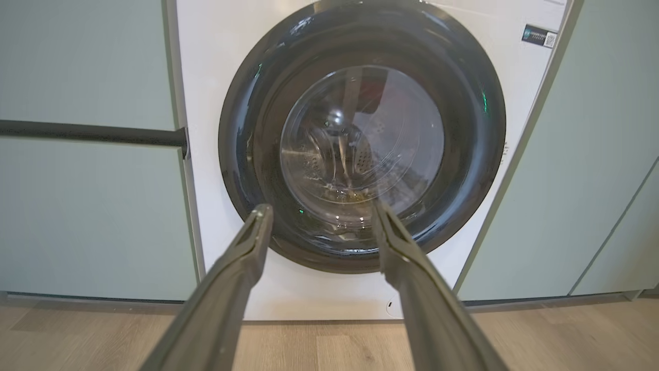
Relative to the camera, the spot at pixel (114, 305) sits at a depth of 0.632 metres.
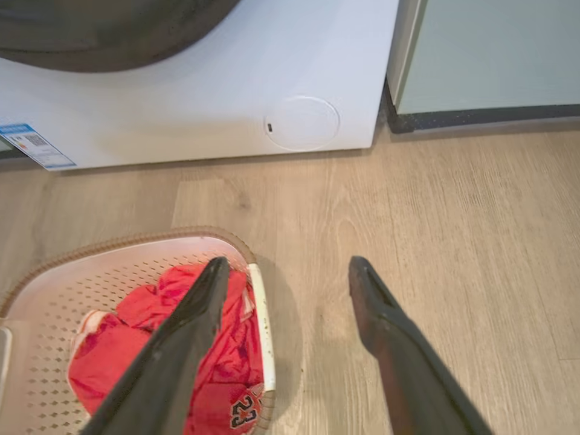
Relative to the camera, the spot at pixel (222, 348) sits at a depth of 0.355 metres.
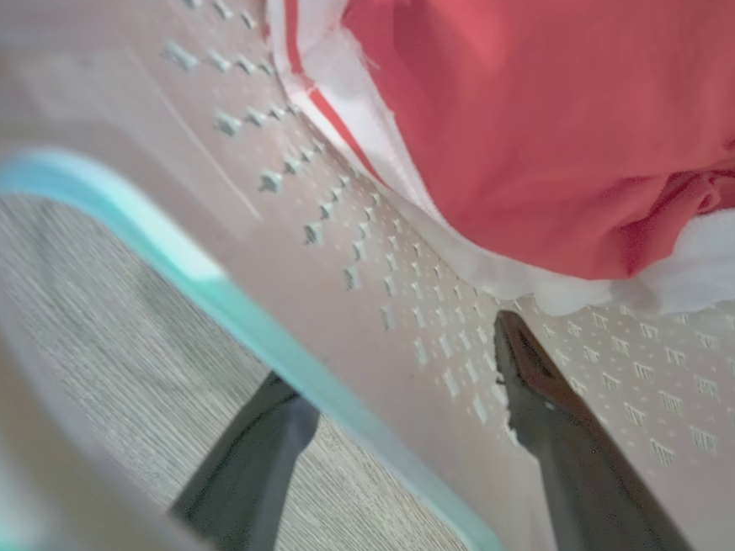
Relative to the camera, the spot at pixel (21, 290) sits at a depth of 0.222 metres.
